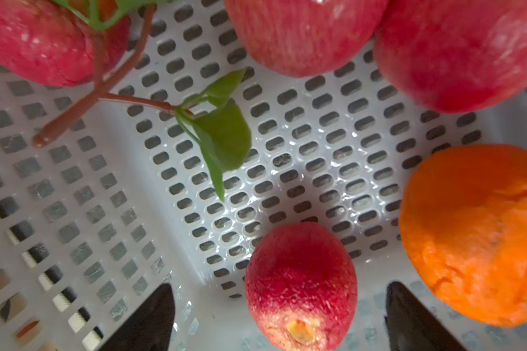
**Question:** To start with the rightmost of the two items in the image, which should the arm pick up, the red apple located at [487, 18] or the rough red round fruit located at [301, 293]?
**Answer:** The red apple.

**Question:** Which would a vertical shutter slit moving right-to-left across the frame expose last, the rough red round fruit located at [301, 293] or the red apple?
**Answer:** The rough red round fruit.

